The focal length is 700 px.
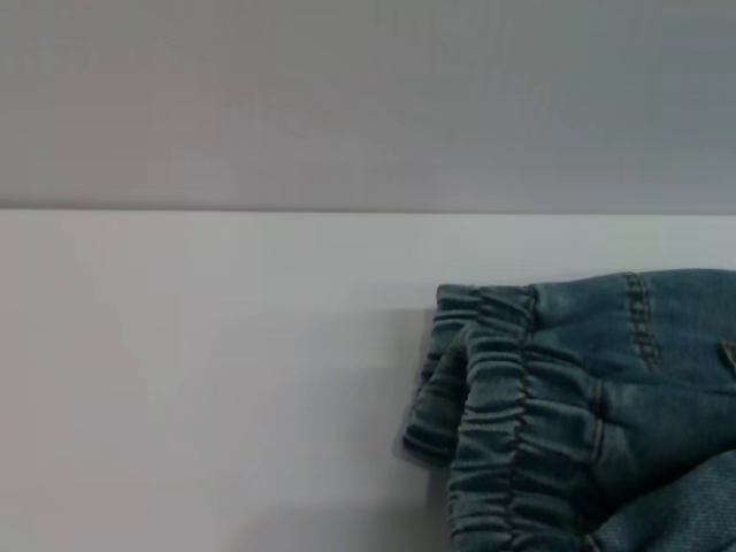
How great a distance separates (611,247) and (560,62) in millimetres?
93

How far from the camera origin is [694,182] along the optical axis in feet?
1.19

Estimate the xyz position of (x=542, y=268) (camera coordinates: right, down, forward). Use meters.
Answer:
(0.084, -0.005, 0.327)

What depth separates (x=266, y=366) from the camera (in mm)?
272

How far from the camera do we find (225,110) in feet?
1.03

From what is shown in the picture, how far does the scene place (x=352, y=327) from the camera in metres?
0.29

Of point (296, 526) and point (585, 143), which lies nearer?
point (296, 526)

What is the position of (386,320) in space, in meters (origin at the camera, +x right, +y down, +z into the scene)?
(0.011, 0.017, 0.294)

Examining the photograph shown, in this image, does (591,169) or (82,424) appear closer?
(82,424)

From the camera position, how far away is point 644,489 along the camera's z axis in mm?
240

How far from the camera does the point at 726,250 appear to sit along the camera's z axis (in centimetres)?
35.1

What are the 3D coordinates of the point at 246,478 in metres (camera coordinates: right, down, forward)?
(-0.039, 0.068, 0.239)

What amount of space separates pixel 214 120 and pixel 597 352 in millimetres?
193

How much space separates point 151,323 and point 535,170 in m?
0.20

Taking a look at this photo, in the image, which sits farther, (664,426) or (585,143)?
(585,143)

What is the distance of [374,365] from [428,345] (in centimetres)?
2.5

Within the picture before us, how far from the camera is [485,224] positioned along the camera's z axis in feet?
1.15

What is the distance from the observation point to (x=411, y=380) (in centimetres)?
27.3

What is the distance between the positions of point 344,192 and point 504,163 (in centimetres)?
8.1

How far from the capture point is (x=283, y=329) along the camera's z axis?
286mm

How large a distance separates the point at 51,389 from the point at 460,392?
0.495ft
